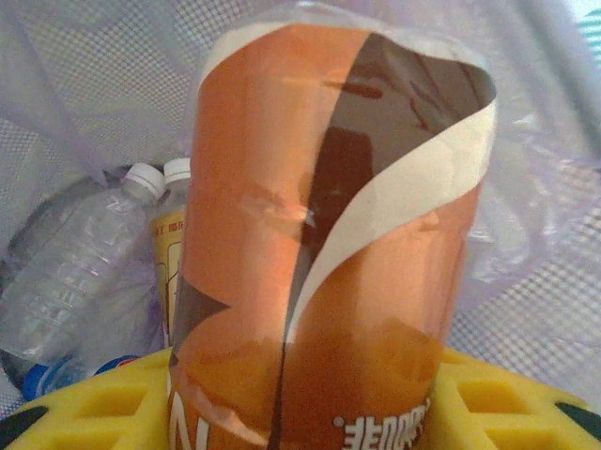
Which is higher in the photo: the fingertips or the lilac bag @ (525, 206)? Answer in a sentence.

The lilac bag @ (525, 206) is higher in the photo.

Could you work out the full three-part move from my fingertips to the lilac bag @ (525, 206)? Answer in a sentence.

Relative to the jaws and in their own frame, the lilac bag @ (525, 206) is 73 mm right, 27 mm up and 39 mm forward.

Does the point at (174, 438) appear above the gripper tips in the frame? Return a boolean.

False.

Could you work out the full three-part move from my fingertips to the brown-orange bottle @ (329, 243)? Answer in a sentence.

Relative to the jaws and in their own frame, the brown-orange bottle @ (329, 243) is 4 mm right, 46 mm up and 20 mm back.

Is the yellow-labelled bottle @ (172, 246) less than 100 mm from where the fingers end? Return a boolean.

False

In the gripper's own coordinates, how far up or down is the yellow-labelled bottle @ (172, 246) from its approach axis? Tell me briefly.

Go 55 mm down.

